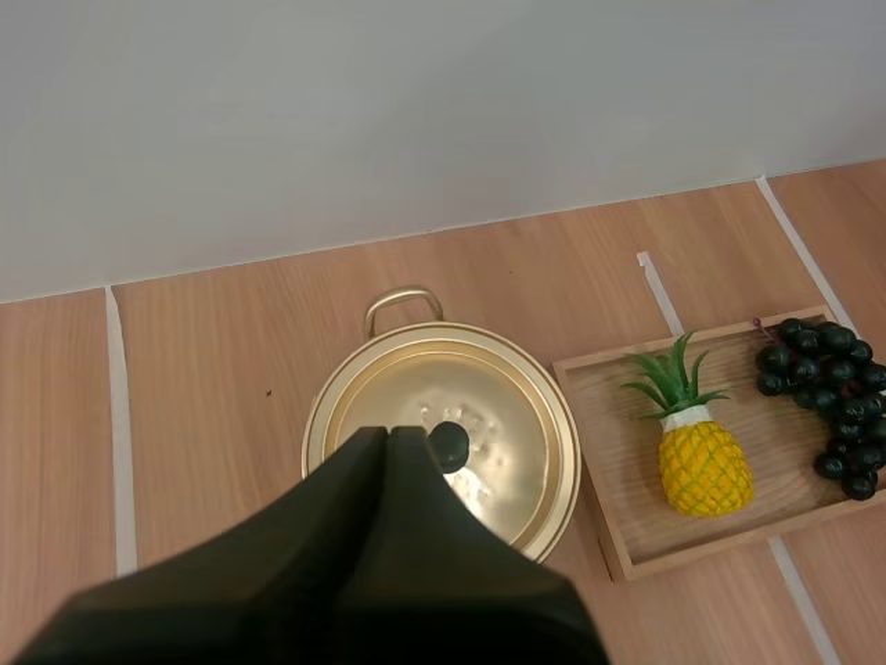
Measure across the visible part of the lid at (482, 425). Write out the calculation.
True span ≈ 16.3 cm
Opposite edges: (335, 370), (576, 460)
Span in the image = sqrt((576 - 335)^2 + (460 - 370)^2) = 257 px
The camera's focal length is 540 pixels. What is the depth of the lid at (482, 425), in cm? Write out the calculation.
Depth = focal length * true span / span in the image = 540 * 16.3 / 257 = 34.2 cm
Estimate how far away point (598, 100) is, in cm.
38.6
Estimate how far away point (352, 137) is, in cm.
35.6
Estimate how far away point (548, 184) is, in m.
0.467
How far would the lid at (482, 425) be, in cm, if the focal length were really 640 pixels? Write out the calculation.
Depth = focal length * true span / span in the image = 640 * 16.3 / 257 = 40.6 cm
